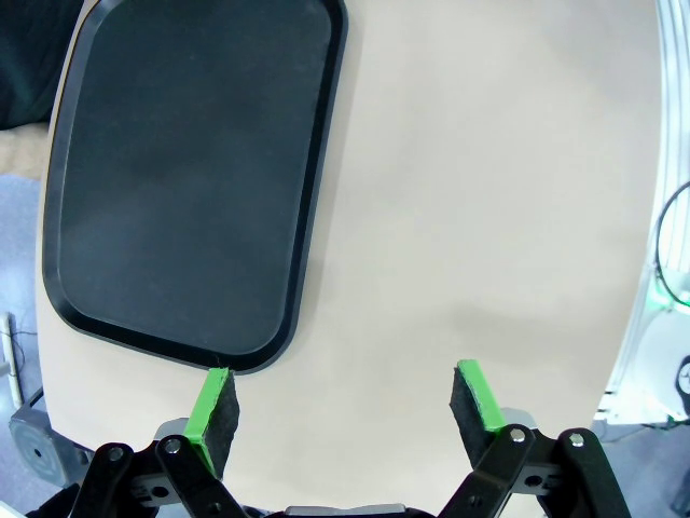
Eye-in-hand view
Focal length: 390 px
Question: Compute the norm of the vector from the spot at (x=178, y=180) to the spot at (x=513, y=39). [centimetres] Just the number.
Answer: 30.8

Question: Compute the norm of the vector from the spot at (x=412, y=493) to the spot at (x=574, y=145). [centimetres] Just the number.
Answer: 35.8

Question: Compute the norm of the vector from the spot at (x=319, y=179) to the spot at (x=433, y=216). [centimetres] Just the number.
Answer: 9.3

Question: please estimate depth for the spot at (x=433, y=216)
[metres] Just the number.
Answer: 0.298

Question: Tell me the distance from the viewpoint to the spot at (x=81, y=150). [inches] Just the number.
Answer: 11.8

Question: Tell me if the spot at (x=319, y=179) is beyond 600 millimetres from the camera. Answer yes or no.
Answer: no

